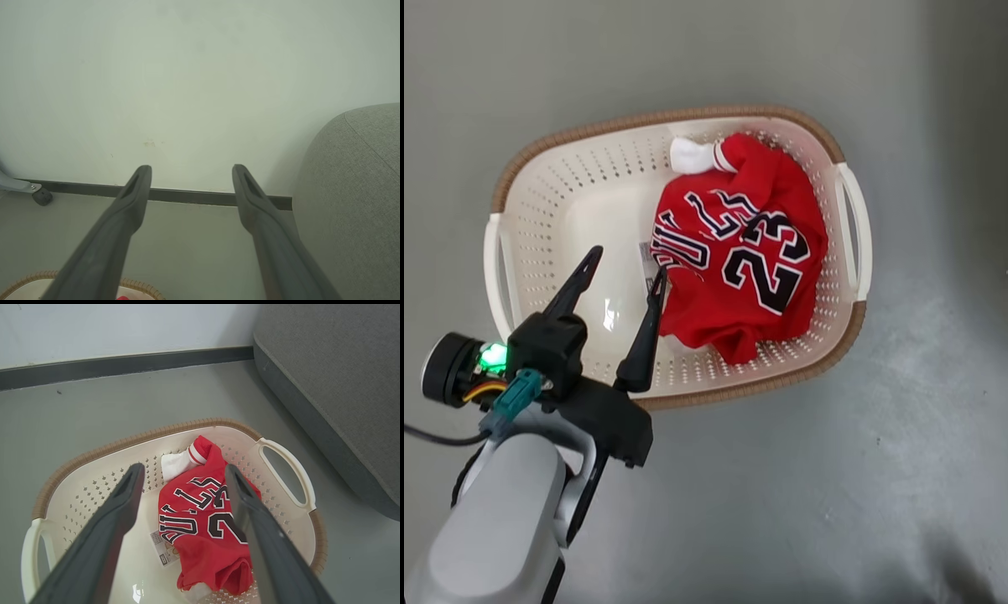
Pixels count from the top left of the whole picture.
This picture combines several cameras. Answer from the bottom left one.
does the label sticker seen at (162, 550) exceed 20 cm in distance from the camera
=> yes
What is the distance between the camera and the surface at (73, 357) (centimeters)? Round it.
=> Somewhere near 45 cm.
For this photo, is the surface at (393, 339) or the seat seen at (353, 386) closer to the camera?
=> The surface at (393, 339) is nearer the lens.
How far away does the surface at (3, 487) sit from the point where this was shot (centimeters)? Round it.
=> It's about 32 cm away.
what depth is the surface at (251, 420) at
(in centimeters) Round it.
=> 55 cm.
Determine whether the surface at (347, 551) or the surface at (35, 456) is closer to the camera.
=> Going with the surface at (35, 456).
